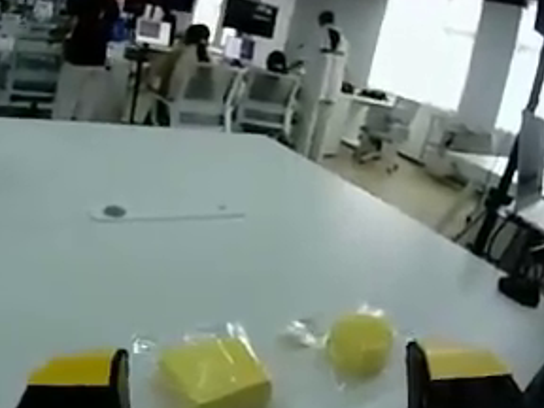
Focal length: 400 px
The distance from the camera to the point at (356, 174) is 432.6 centimetres.
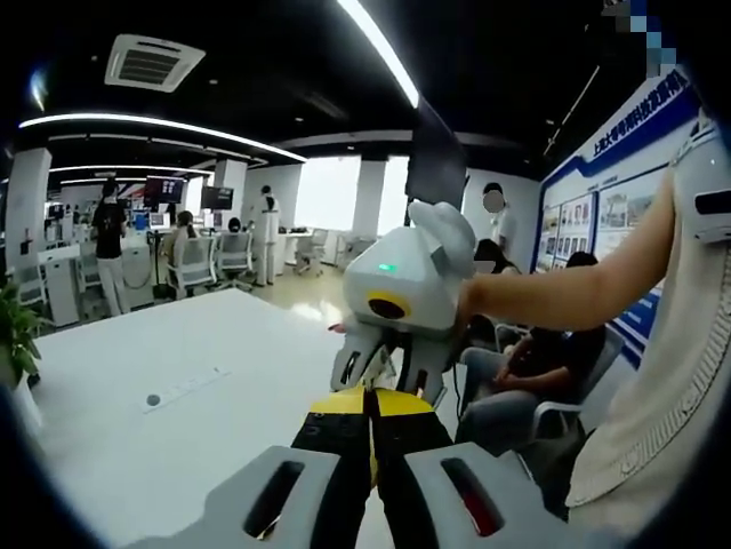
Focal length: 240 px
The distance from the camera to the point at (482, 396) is 96.6 centimetres.
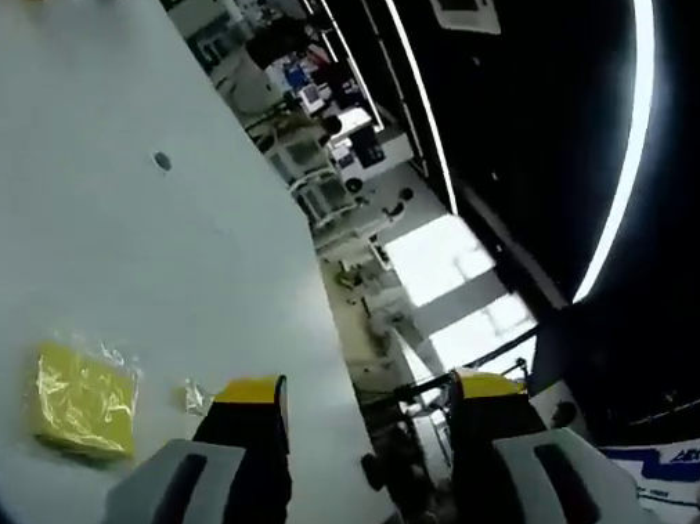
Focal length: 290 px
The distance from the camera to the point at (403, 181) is 662.8 centimetres.
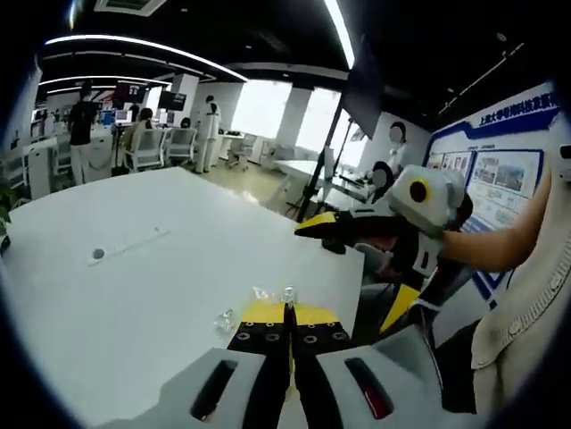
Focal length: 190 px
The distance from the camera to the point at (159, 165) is 216.6 centimetres.
